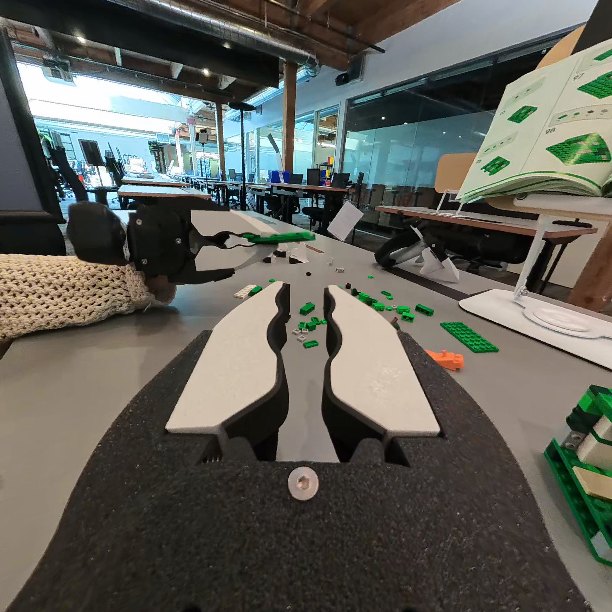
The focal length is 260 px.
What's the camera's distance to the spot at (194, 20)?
330.5 cm from the camera.
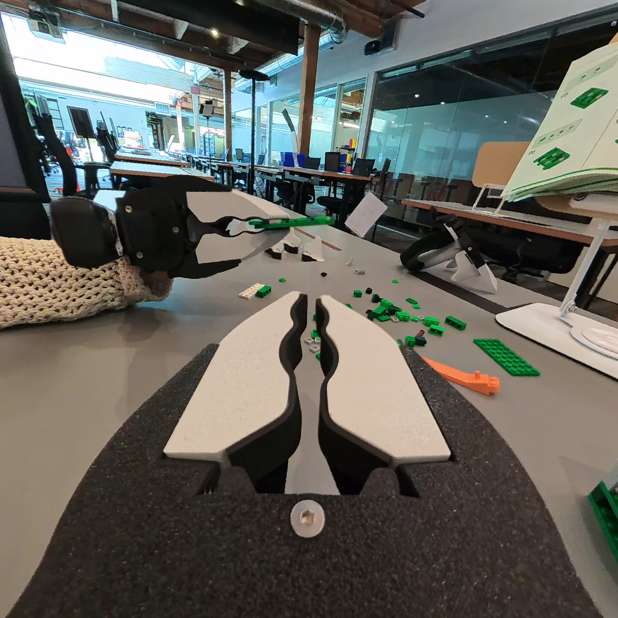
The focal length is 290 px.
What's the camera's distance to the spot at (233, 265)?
28.0 cm from the camera.
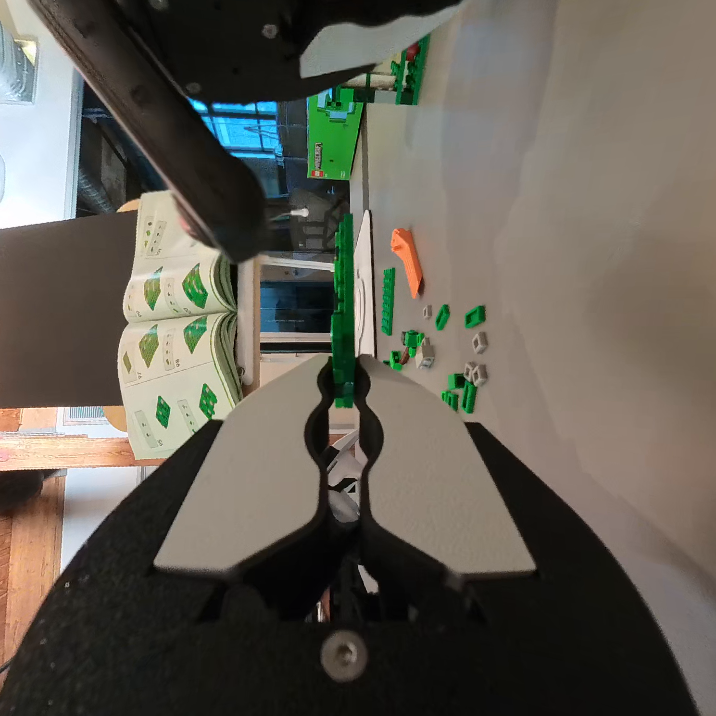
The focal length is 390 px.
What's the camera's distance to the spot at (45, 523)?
326.4 cm from the camera.
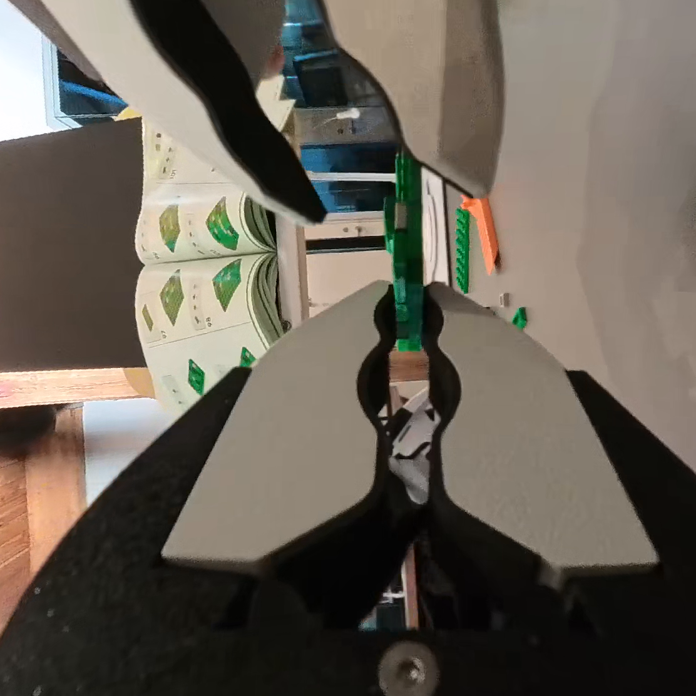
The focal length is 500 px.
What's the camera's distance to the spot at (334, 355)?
10.0 cm from the camera.
